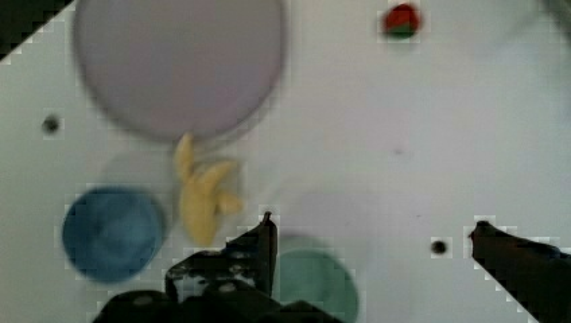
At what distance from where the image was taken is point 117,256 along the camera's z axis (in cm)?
49.1

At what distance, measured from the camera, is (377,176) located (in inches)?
19.78

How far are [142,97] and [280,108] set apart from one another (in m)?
0.164

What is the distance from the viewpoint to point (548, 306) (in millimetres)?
126

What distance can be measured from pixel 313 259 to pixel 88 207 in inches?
10.71

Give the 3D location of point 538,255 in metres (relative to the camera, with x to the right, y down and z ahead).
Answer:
(0.078, 0.031, 0.133)

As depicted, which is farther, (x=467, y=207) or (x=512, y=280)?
(x=467, y=207)

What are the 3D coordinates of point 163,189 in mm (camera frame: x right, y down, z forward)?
(-158, 38, 506)

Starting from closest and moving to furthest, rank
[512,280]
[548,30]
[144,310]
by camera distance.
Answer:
1. [144,310]
2. [512,280]
3. [548,30]

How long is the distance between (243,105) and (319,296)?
9.56 inches

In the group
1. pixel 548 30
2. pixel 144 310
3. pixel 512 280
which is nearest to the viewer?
pixel 144 310

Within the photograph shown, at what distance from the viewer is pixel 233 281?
0.102m

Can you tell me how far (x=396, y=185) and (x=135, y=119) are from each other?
32.4 centimetres

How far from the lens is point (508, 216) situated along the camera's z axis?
496mm

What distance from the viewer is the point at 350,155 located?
0.503 meters

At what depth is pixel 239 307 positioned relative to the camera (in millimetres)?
91

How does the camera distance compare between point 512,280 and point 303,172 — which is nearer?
point 512,280

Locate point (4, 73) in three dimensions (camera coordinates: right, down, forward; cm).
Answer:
(-35.6, -10.4, 51.1)

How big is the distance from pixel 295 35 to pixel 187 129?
0.171m

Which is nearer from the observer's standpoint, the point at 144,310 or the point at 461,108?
the point at 144,310

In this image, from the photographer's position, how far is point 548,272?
12.5cm

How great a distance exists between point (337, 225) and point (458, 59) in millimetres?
244

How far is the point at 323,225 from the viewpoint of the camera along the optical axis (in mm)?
507
